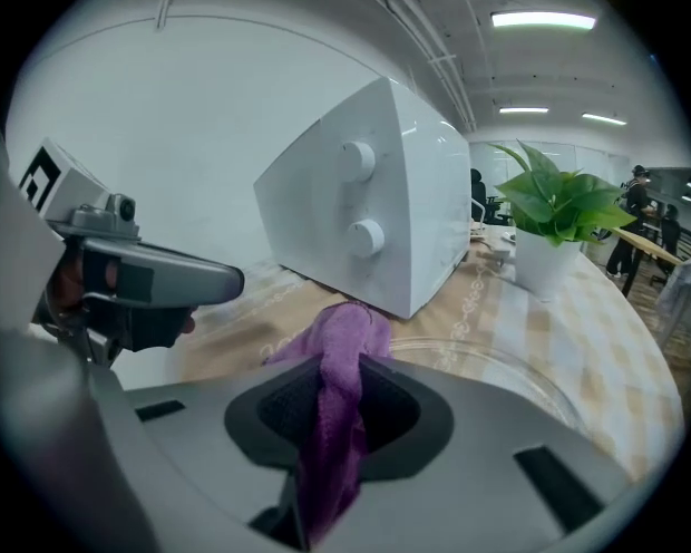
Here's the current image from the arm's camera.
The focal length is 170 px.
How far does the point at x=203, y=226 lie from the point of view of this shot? 0.508 meters.
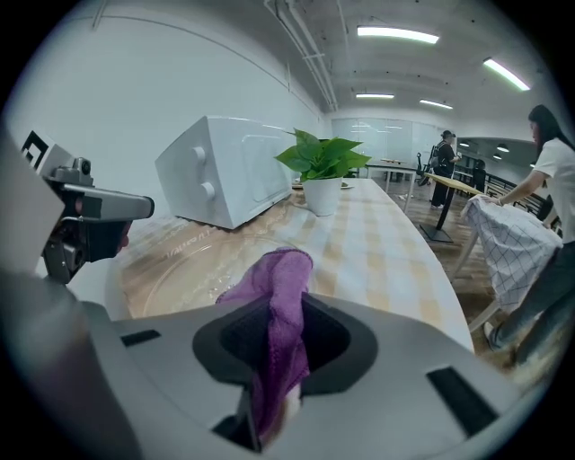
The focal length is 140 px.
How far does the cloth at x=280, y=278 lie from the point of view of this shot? 0.101 meters.
